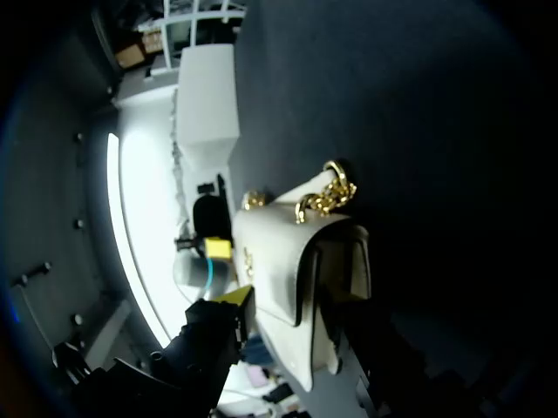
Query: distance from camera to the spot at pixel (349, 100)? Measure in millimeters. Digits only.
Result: 91
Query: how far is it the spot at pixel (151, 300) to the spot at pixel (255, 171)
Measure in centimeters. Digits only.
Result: 313.8
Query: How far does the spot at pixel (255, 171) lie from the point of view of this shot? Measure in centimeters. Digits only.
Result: 31.4
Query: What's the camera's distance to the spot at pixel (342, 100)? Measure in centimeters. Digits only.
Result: 9.7
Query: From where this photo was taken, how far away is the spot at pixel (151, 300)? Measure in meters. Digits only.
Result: 2.136
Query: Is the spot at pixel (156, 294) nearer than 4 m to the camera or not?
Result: yes
